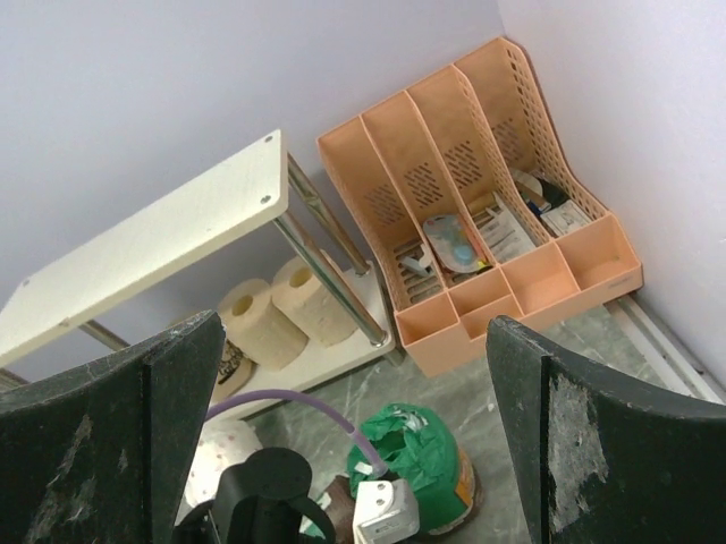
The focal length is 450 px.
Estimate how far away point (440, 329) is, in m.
0.654
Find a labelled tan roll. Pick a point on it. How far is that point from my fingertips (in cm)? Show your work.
Where the fingertips would meet: at (362, 319), depth ≈ 14.9 cm
Labelled tan roll: at (258, 328), depth ≈ 66.6 cm
Forward = object depth − fingertip depth = 66.6 − 14.9 = 51.7 cm
Right of the fingertips ≈ -16.6 cm
Down from the fingertips ≈ 7.2 cm
Total distance = √(forward² + right² + down²) = √(51.7² + (-16.6)² + 7.2²) = 54.8 cm
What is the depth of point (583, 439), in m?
0.087
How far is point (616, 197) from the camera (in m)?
0.558
